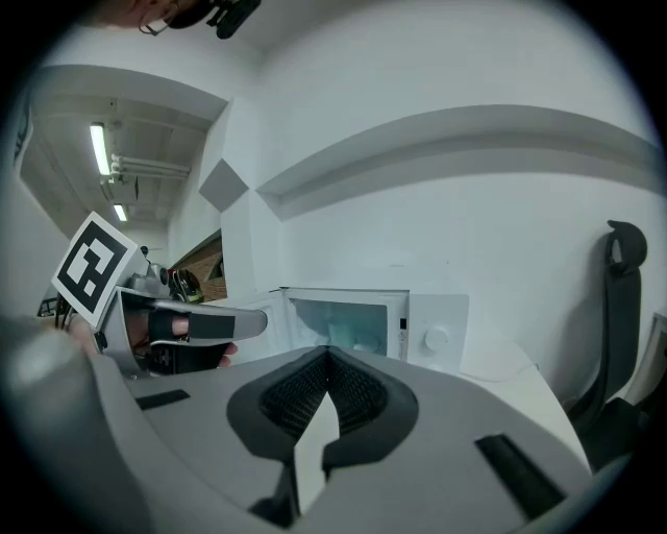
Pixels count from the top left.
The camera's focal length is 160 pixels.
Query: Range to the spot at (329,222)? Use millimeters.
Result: 669 millimeters
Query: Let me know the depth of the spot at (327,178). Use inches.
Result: 25.7 inches
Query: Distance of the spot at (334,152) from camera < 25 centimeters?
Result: no
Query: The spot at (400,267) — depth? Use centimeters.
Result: 53.3 centimeters
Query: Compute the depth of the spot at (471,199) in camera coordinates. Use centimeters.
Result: 38.6 centimeters
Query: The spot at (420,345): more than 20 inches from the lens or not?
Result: no
